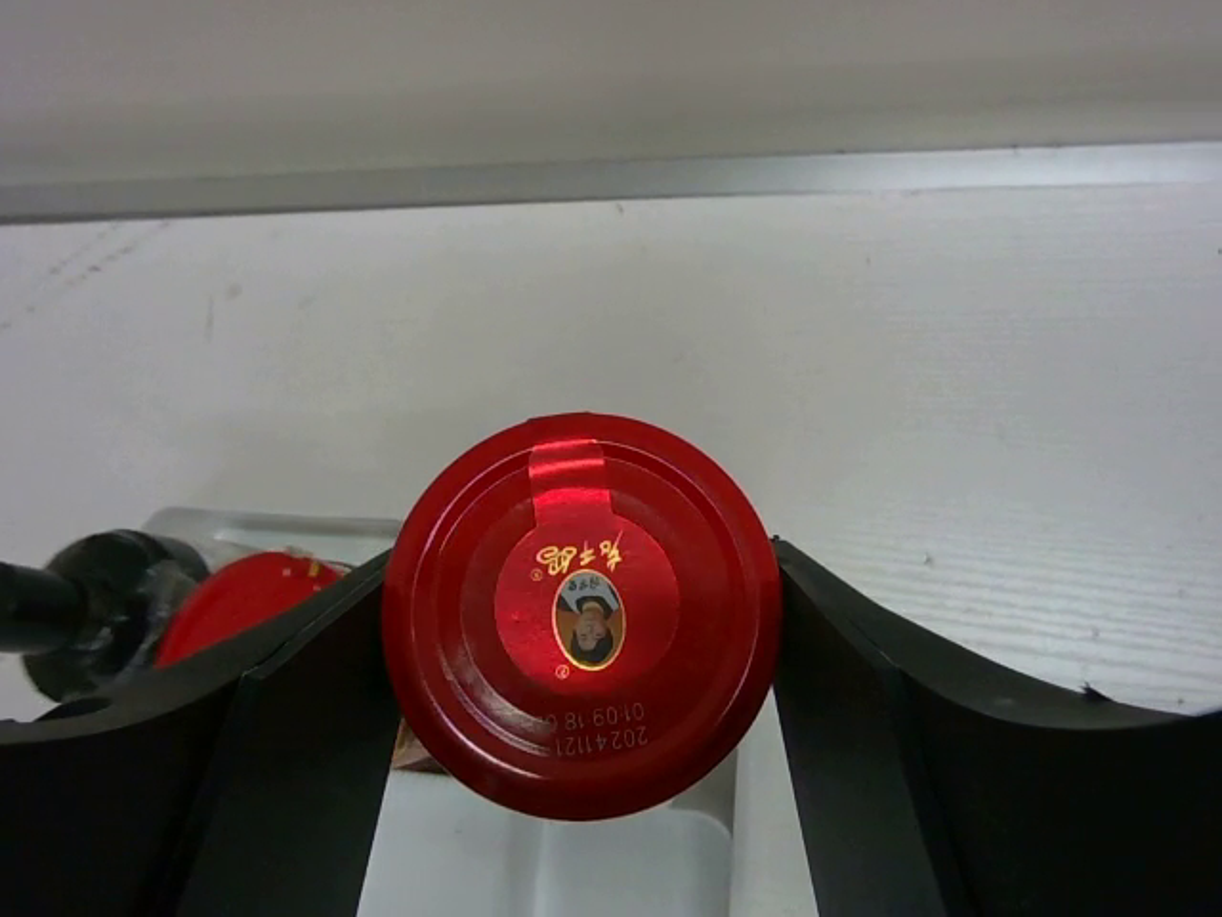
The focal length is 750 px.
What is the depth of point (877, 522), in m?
0.298
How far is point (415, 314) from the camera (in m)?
0.371
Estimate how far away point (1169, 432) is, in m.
0.282
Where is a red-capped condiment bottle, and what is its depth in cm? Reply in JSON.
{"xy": [583, 597], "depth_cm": 11.9}
